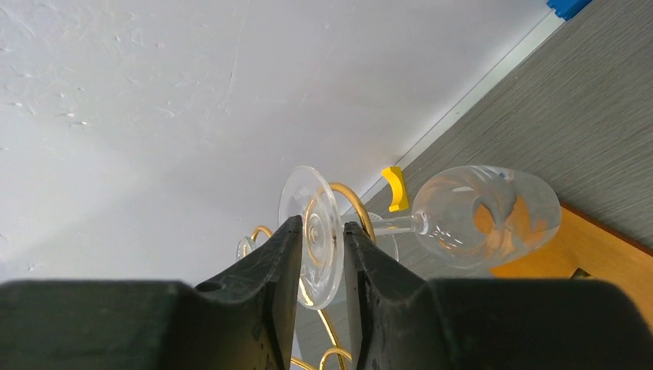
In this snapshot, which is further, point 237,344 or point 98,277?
point 98,277

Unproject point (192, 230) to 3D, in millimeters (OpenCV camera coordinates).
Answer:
(-251, 82, 612)

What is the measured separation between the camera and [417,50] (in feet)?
1.25

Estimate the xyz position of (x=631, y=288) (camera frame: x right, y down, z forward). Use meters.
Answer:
(0.284, 0.096, 0.309)

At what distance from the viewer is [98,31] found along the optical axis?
0.843 ft

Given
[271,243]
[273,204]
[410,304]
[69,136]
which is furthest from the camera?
[273,204]

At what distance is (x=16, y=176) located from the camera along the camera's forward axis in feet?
1.20

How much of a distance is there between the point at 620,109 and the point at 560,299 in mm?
407

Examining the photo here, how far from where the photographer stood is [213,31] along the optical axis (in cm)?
28.6

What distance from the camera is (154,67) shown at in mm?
298

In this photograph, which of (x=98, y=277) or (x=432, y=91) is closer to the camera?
(x=432, y=91)

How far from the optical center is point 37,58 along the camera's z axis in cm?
26.1

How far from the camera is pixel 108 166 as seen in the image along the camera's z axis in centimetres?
39.7

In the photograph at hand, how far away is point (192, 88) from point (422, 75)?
273mm

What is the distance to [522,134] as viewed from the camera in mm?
409

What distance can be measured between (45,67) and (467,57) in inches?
17.21

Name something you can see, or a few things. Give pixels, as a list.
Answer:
- clear wine glass (485, 216)

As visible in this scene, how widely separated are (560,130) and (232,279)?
1.376 feet
